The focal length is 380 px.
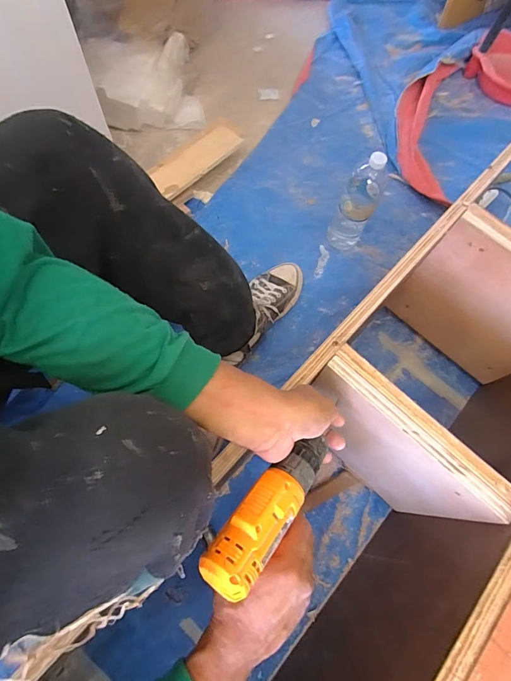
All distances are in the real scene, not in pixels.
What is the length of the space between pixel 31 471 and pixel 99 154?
332 millimetres

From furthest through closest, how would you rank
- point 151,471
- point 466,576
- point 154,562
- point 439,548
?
point 439,548, point 466,576, point 154,562, point 151,471

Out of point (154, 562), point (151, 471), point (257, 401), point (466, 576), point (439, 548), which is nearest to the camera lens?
point (151, 471)

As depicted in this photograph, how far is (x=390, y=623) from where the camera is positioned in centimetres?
45.9

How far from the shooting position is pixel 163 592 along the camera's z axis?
63.8 cm

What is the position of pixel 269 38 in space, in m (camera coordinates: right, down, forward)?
(0.041, -0.918, 1.146)

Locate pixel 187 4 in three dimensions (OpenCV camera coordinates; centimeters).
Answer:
(-16.9, -83.9, 93.9)

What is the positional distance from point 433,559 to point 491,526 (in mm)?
89

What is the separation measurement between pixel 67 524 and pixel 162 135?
40.28 inches

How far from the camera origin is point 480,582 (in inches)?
14.98

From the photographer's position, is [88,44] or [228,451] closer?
[228,451]

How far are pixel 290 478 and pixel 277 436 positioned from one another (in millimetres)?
57

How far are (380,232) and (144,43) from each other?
0.753m

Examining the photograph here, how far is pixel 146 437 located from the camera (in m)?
0.250

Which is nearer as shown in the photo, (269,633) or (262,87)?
(269,633)

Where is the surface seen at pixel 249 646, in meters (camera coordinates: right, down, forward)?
(-0.006, 0.281, 0.346)

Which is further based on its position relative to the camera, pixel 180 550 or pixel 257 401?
pixel 257 401

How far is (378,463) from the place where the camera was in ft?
1.971

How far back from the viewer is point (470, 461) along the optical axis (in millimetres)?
433

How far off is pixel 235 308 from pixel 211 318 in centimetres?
5.2

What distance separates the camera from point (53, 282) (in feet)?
0.971

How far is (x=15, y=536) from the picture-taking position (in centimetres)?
23.5

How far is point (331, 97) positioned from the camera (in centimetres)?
107.5
